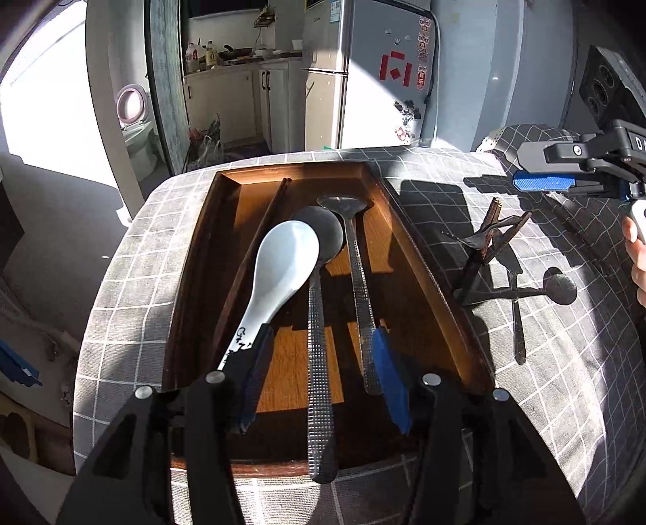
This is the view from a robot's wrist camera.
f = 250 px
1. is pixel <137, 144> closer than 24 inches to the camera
No
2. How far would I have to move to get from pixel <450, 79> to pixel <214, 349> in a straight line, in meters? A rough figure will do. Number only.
1.05
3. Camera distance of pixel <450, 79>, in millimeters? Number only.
630
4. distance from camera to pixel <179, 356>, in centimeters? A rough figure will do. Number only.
11
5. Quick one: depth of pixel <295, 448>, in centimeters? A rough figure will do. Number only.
10
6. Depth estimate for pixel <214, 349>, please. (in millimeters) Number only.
127
